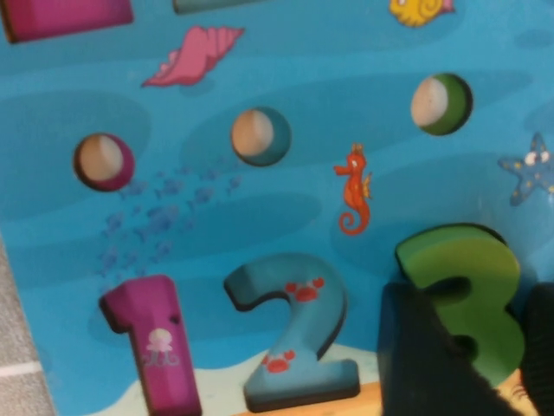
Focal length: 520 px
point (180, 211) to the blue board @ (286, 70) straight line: 1.5 inches
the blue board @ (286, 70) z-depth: 4.3 inches
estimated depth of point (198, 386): 4.9 inches
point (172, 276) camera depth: 4.7 inches
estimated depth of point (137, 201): 4.5 inches
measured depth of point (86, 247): 4.6 inches
